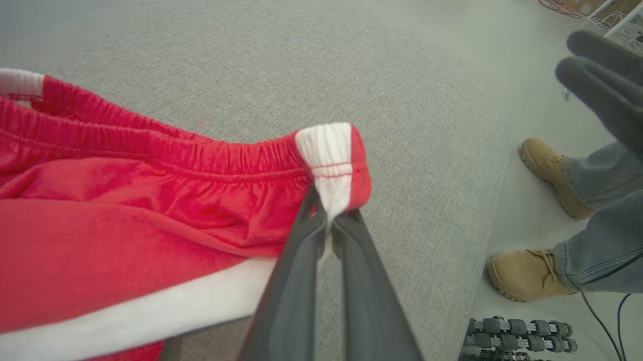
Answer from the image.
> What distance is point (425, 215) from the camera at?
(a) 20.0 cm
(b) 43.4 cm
a
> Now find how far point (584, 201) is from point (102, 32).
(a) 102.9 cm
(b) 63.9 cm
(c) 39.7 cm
a
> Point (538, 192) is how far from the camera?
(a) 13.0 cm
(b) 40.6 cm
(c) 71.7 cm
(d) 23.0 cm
c
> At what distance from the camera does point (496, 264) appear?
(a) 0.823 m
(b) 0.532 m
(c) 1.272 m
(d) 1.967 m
b
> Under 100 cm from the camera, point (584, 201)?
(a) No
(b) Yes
b
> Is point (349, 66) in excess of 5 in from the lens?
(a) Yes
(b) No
a
